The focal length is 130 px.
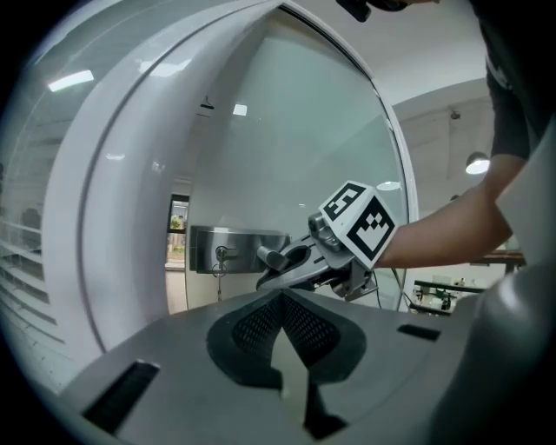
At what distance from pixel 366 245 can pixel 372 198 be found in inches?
1.91

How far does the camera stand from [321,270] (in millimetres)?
131

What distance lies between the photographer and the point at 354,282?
0.410ft

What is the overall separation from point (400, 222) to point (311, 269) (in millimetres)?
704

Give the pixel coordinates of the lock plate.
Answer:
(231,244)

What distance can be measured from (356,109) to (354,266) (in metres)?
0.768

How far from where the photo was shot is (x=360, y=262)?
4.58 inches

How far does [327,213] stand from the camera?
0.153m

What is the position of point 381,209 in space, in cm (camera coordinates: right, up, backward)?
(10.9, 1.5, -11.8)

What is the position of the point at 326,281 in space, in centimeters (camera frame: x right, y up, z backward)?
(5.7, -7.1, -14.6)

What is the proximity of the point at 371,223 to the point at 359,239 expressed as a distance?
2.1cm

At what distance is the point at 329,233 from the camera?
0.486ft

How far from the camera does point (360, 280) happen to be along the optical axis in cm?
12.7

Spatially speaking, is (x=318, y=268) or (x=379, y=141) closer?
(x=318, y=268)

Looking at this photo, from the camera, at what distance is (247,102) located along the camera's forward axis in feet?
1.211

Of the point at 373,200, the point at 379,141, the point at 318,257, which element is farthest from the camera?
the point at 379,141

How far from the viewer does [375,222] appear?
0.116 metres
